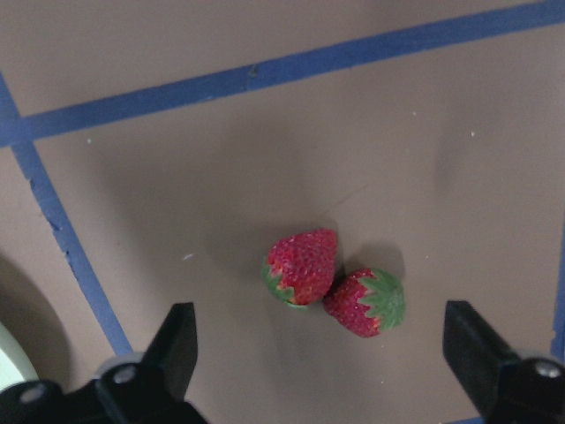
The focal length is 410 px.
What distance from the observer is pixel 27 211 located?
7.12 inches

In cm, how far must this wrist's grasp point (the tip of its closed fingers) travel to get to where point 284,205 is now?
5.2

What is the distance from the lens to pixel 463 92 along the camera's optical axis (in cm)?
17.1

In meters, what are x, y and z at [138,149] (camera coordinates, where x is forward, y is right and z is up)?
(0.173, -0.063, 0.025)

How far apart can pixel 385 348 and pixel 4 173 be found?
8.03 inches

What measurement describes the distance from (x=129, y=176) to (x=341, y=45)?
103 mm

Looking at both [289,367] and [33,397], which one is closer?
[33,397]

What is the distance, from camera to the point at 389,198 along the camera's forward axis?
0.623 feet

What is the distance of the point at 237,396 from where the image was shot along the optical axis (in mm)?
237

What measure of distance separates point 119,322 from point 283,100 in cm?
13.8

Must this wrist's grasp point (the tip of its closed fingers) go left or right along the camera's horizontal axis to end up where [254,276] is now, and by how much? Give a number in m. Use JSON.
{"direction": "left", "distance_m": 0.029}

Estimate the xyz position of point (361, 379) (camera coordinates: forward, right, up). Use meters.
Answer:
(0.238, 0.042, -0.097)

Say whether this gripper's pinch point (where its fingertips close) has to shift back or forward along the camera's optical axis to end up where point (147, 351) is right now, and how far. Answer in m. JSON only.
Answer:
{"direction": "back", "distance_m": 0.047}

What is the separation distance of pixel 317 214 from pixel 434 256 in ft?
0.213

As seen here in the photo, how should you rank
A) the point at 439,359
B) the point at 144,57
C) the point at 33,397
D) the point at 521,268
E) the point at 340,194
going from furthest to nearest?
1. the point at 439,359
2. the point at 521,268
3. the point at 340,194
4. the point at 144,57
5. the point at 33,397

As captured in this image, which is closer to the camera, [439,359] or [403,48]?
[403,48]

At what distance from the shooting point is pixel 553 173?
191 mm

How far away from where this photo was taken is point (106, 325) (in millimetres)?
209

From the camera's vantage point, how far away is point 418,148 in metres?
0.181

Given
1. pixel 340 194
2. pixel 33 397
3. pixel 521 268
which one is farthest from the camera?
pixel 521 268

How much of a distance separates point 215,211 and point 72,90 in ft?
0.245

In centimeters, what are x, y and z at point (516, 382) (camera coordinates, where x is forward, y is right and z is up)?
(9.6, 5.3, -4.0)

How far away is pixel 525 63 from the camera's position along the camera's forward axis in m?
0.168

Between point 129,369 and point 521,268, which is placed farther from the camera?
point 521,268

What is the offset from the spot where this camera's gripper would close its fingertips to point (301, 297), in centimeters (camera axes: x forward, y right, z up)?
(1.7, -0.6, 0.2)

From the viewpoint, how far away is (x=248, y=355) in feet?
0.737
